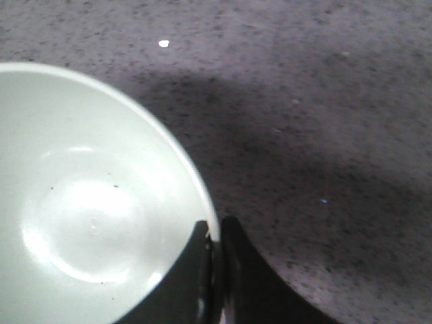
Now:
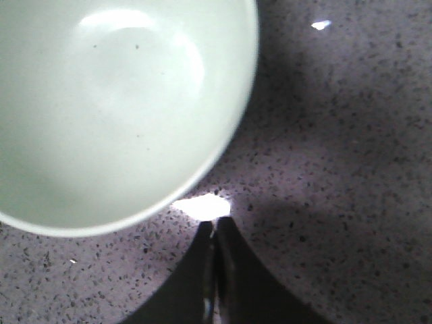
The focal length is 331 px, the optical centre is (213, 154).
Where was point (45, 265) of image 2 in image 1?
out of view
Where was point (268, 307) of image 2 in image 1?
on the gripper
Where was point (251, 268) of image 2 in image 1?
on the gripper
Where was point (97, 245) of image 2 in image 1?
out of view
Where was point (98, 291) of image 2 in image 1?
out of view
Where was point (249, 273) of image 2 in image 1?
on the gripper
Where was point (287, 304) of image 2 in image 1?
on the gripper
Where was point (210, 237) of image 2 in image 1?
on the gripper
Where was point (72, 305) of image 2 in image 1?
out of view
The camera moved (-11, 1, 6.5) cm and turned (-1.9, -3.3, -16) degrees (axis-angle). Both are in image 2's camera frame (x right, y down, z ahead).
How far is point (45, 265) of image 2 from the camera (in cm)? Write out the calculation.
Same point in image 1: out of view, so can't triangulate
Depth by eye ≈ 17.5 cm
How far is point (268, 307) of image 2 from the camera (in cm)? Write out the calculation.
Same point in image 1: it moves with the camera, so can't triangulate
Depth by eye ≈ 6.5 cm
